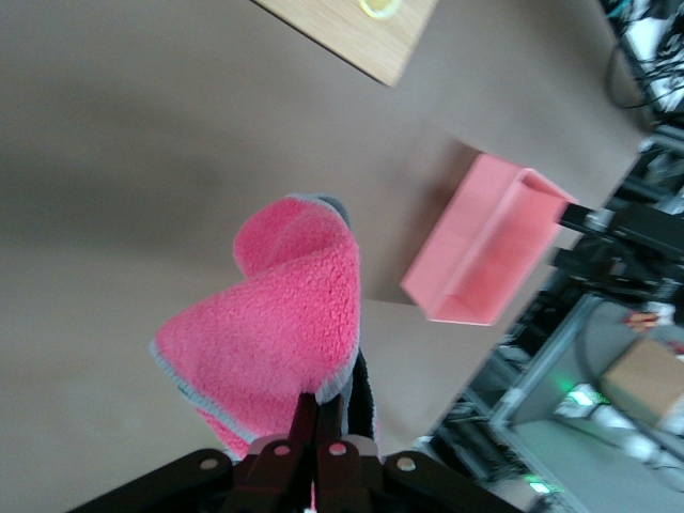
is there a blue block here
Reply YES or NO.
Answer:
NO
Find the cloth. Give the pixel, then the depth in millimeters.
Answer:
[281, 321], 159 mm
